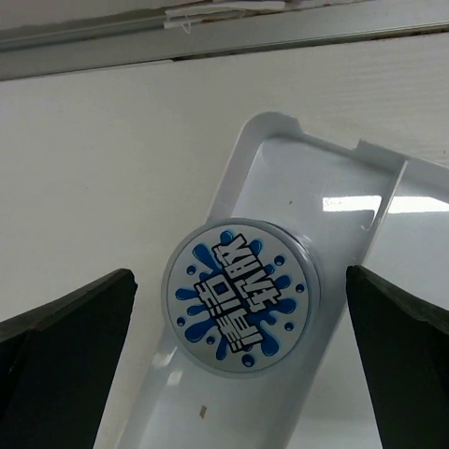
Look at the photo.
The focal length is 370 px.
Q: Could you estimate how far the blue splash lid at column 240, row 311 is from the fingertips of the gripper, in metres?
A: 0.014 m.
